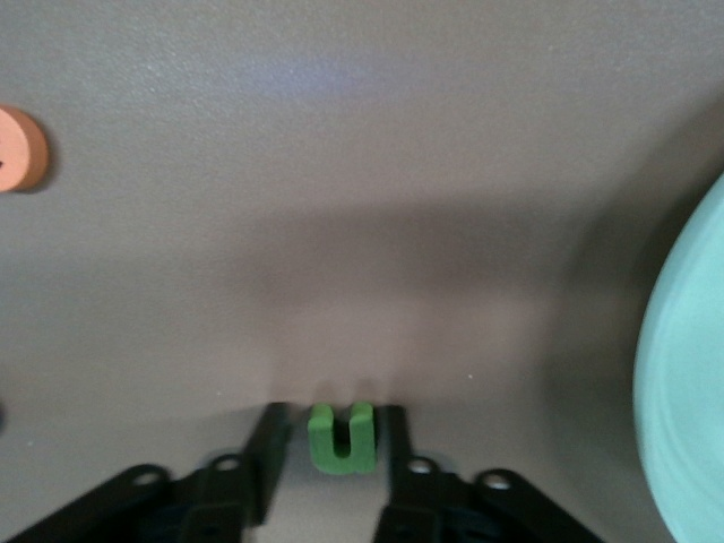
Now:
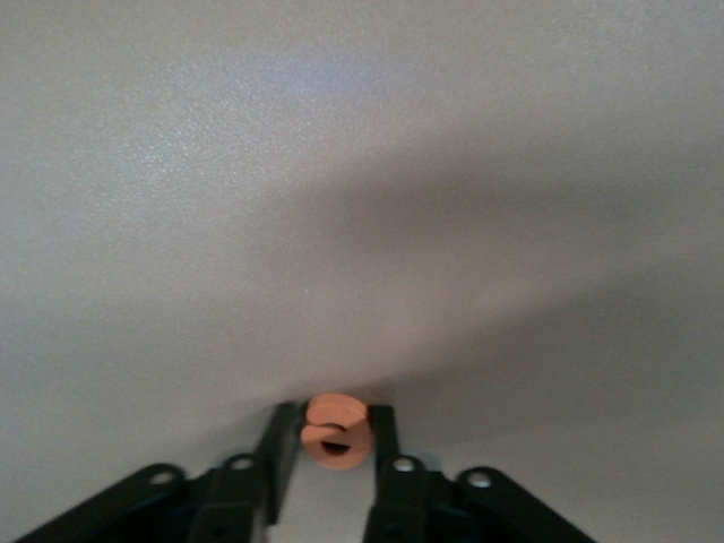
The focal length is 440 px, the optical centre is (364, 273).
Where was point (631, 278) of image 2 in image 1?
[348, 23]
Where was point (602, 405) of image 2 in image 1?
[305, 180]
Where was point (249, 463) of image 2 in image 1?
on the gripper
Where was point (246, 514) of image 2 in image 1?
on the gripper
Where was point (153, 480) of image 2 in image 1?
on the gripper
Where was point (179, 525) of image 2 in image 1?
on the gripper
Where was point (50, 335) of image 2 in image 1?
out of view
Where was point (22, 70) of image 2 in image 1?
out of view
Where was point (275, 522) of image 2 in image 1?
on the gripper
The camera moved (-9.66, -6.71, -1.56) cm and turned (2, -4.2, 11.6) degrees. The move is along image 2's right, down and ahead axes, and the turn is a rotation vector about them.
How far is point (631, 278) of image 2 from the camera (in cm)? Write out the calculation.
Match in image 1: (348, 23)
Lens distortion: small
Corrected for the turn = (348, 23) rotated by (-2, 4.2, -11.6) degrees = (333, 49)
Parallax in x = 333 − 631 = -298 px
Pixels from centre = 333 − 364 = -31 px
Depth = (focal length × move right − pixels from centre × move ahead) ÷ parallax = (440 × (-9.66) − (-31) × (-1.56)) ÷ (-298) = (-4250.4 − 48.36) ÷ (-298) = -4298.76 ÷ (-298) = 14.4 cm
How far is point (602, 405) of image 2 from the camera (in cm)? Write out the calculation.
Match in image 1: (305, 180)
Lens distortion: small
Corrected for the turn = (305, 180) rotated by (-2, 4.2, -11.6) degrees = (322, 207)
Parallax in x = 322 − 602 = -280 px
Pixels from centre = 322 − 364 = -42 px
Depth = (focal length × move right − pixels from centre × move ahead) ÷ parallax = (440 × (-9.66) − (-42) × (-1.56)) ÷ (-280) = (-4250.4 − 65.52) ÷ (-280) = -4315.92 ÷ (-280) = 15.4 cm
